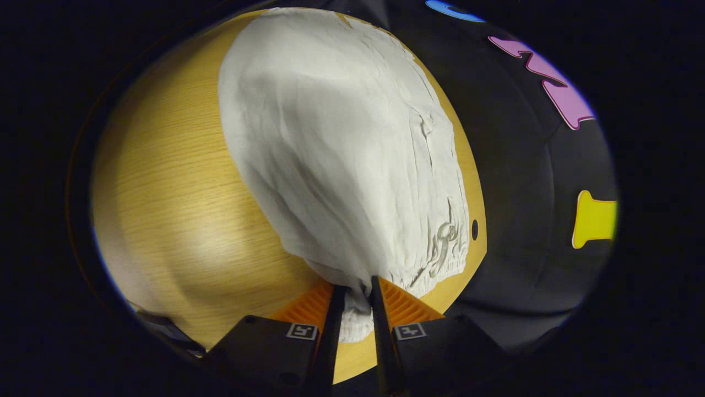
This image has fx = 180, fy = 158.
Operator: Depth of point (461,151) from the viewer, in centimeters? Roughly is fine. Reply in plain English.
Robot: Point (461,151) sits 33 centimeters from the camera.
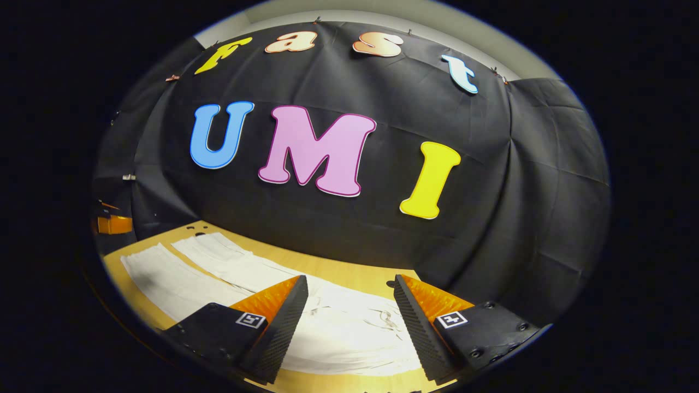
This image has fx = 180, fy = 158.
Operator: Depth of point (412,152) from the viewer, in centimeters? Roughly is fine. Reply in plain English.
Robot: Point (412,152) sits 50 centimeters from the camera.
